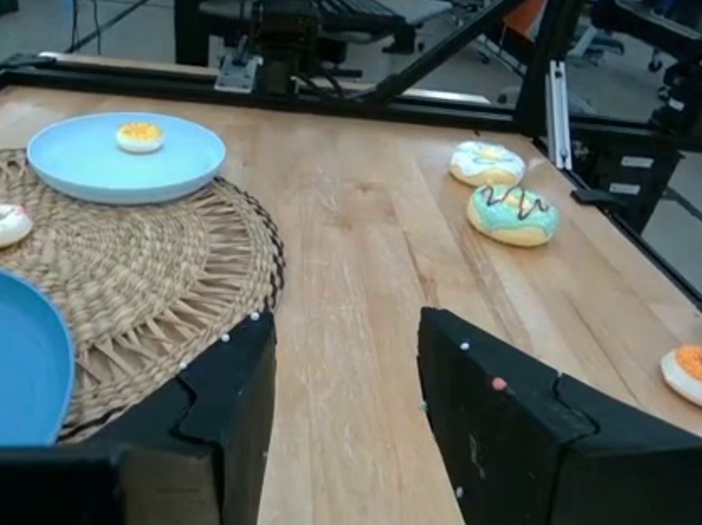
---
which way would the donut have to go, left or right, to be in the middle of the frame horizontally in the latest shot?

left

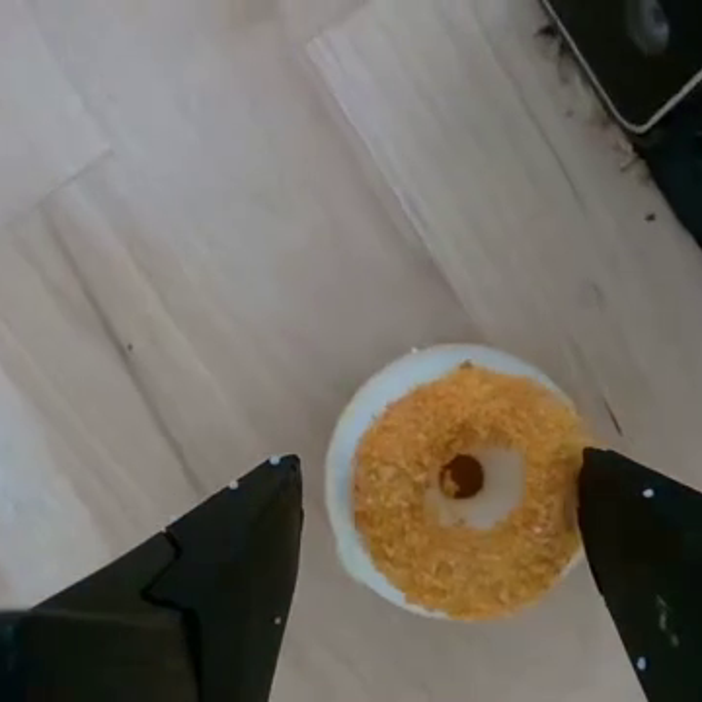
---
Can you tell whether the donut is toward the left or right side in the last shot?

right

